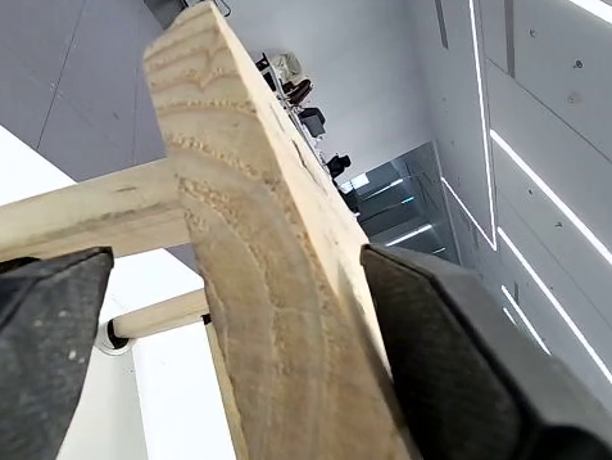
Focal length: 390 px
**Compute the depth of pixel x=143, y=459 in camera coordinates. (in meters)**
About 0.267 meters

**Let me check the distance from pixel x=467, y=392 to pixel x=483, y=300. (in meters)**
About 0.015 meters

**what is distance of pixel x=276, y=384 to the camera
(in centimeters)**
About 6.9 centimeters

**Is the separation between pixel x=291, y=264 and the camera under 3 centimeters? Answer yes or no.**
No

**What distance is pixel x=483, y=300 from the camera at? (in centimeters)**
About 6.7 centimeters

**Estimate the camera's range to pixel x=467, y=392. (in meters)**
About 0.060 meters

